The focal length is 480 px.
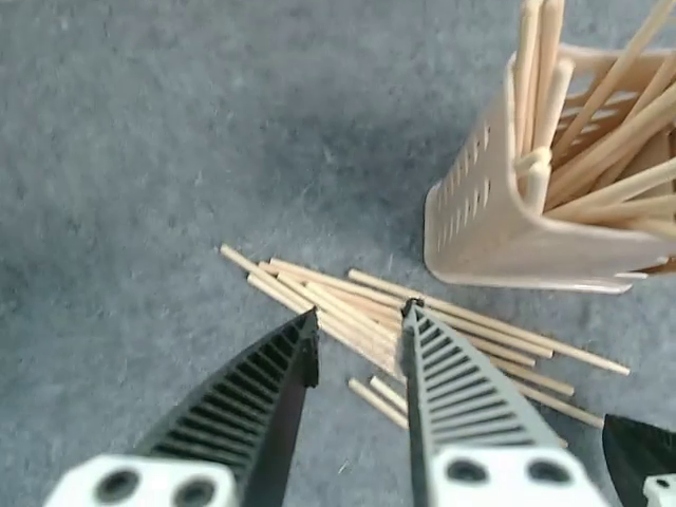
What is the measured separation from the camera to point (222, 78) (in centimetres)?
35.1

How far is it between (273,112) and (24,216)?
0.183 metres

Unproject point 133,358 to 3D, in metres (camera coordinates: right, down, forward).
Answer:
(-0.130, 0.068, 0.305)

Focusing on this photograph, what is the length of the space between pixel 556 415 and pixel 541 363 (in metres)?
0.033

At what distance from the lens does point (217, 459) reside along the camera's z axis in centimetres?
8.2

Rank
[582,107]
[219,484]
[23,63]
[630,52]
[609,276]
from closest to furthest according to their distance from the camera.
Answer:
[219,484], [630,52], [582,107], [609,276], [23,63]

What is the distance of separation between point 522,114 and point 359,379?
7.58 inches

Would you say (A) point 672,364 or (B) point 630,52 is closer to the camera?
(B) point 630,52

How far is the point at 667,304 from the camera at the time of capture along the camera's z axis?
0.321 metres

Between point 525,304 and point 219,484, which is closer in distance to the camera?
point 219,484

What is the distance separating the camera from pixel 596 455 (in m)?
0.299

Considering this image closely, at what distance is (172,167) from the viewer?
0.334 metres

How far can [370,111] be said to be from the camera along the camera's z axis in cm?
34.7

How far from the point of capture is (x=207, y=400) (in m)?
0.097

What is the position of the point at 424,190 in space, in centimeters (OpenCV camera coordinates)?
(6.0, -4.3, 33.5)

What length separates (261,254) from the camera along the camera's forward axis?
32.2 cm

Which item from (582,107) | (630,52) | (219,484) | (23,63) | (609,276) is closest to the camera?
(219,484)

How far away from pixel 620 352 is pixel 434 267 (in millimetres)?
133

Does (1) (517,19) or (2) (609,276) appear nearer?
(2) (609,276)

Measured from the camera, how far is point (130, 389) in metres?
0.301

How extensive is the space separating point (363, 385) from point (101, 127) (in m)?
0.255

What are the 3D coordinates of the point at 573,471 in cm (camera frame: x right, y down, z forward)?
(3.6, 3.4, 7.4)

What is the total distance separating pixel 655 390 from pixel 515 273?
127 millimetres
